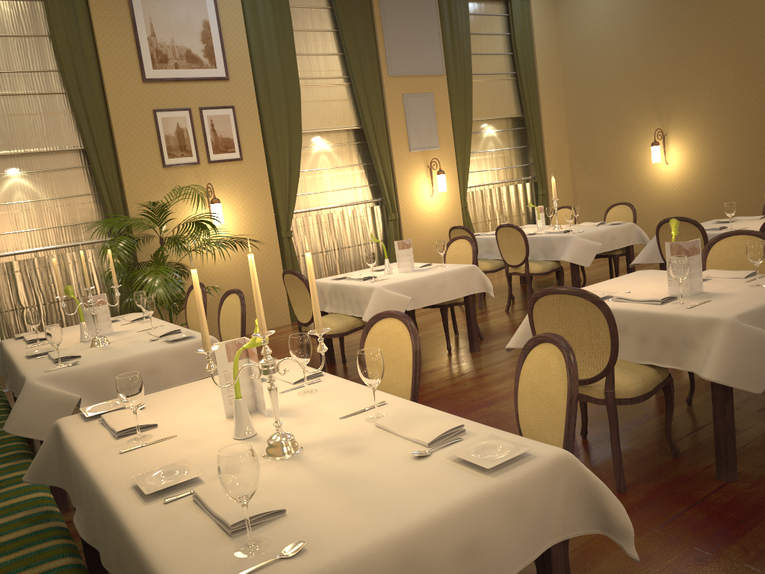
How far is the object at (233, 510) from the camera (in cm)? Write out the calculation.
Edges: (201, 508), (284, 508)
Actual size ~ 20.9 cm
Size in pixels = 284 - 201 = 83 px
Focal length ~ 660 px
Distance from the camera = focal length * actual size / size in pixels = 660 * 20.9 / 83 = 166.2 cm
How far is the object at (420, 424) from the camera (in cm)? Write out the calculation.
Edges: (376, 422), (464, 427)
Actual size ~ 26.8 cm
Size in pixels = sqrt((464 - 376)**2 + (427 - 422)**2) = 88 px
Distance from the camera = focal length * actual size / size in pixels = 660 * 26.8 / 88 = 201.0 cm
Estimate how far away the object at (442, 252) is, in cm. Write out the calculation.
Edges: (443, 239), (443, 266)
Actual size ~ 23.2 cm
Size in pixels = 266 - 239 = 27 px
Distance from the camera = focal length * actual size / size in pixels = 660 * 23.2 / 27 = 567.1 cm
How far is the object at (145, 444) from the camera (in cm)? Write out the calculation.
Edges: (119, 452), (177, 436)
Actual size ~ 19.8 cm
Size in pixels = sqrt((177 - 119)**2 + (452 - 436)**2) = 60 px
Distance from the camera = focal length * actual size / size in pixels = 660 * 19.8 / 60 = 217.8 cm
